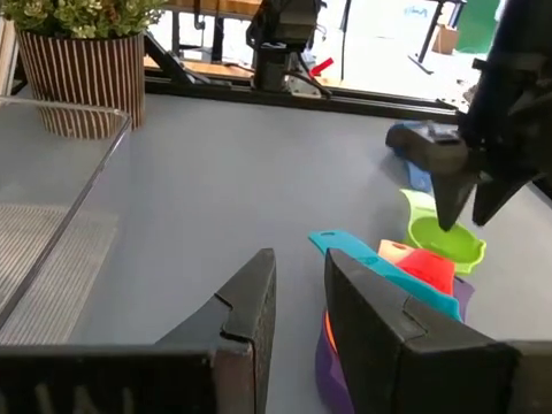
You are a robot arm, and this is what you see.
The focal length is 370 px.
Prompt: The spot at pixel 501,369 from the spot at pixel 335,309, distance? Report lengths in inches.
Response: about 2.3 in

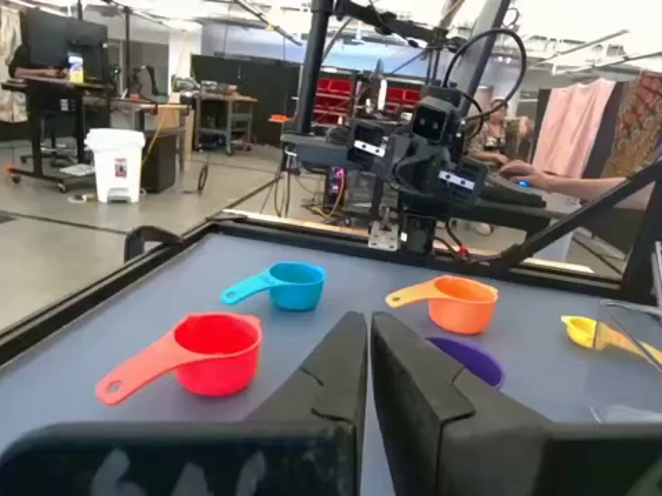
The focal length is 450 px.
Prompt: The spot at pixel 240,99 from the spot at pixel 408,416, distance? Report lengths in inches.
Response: about 220.1 in

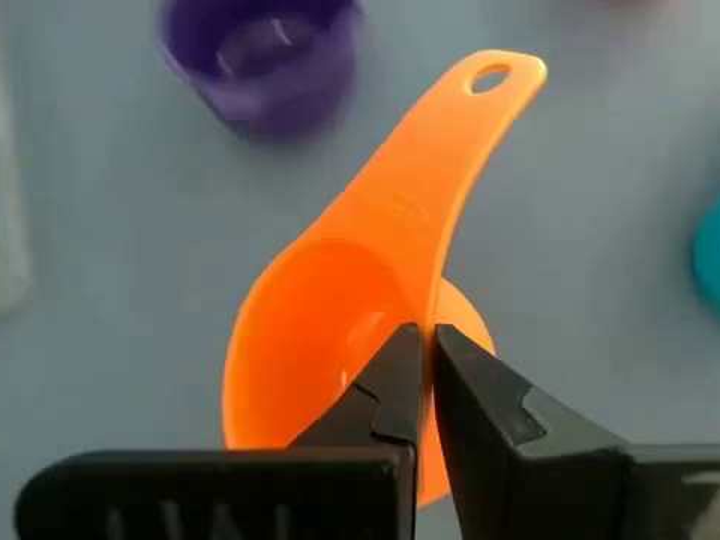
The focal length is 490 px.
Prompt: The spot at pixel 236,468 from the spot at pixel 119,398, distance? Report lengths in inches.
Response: about 8.8 in

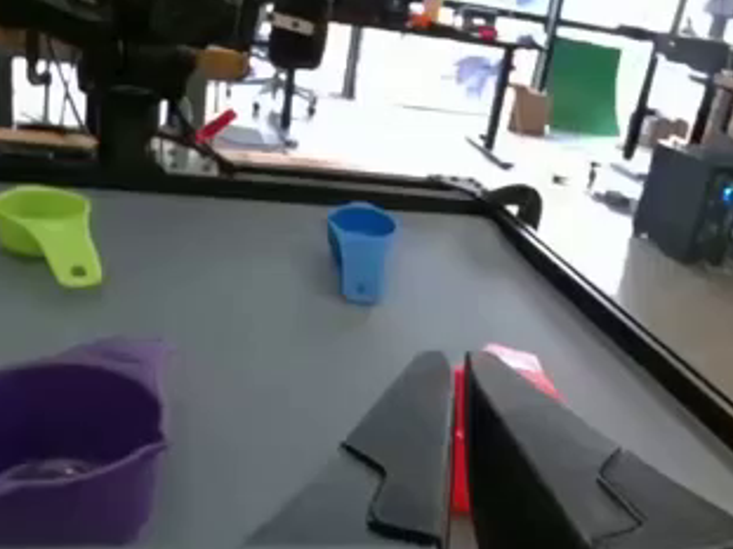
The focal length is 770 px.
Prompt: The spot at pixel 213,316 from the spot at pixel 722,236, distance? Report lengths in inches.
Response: about 126.9 in

